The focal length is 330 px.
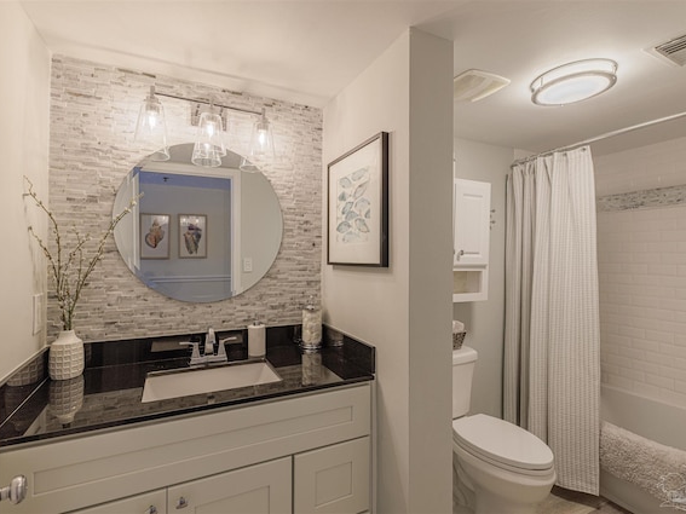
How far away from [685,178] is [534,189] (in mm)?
1005

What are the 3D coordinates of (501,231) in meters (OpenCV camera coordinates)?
(1.18, -0.19, 2.52)

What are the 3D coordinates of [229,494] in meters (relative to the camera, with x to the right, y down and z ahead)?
(-0.38, 0.79, 1.11)

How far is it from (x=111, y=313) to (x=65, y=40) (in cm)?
112

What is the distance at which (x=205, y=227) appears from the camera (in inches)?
64.4

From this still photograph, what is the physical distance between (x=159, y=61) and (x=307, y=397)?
1.54 metres

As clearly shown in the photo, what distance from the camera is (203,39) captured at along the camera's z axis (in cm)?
129

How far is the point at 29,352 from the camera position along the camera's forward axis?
1.18 m

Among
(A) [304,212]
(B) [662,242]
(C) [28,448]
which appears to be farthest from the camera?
(B) [662,242]

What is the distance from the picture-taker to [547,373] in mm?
2181

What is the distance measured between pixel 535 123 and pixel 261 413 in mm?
2241

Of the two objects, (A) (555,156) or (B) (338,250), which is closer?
(B) (338,250)

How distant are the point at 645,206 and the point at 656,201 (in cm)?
7

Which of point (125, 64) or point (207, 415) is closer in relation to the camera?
point (207, 415)

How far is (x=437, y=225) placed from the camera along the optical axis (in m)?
1.30

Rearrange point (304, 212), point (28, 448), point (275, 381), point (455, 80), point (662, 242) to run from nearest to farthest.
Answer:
point (28, 448)
point (275, 381)
point (455, 80)
point (304, 212)
point (662, 242)

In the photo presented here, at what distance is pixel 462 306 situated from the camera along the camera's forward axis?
2339 millimetres

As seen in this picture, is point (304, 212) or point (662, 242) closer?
point (304, 212)

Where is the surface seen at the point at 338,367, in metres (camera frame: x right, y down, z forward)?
(-0.02, 0.49, 1.48)

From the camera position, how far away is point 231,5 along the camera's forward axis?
3.69 feet

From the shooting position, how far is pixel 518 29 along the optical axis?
4.06 feet

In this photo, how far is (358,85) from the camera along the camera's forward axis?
156cm

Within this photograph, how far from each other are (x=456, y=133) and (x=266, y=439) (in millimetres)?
2122
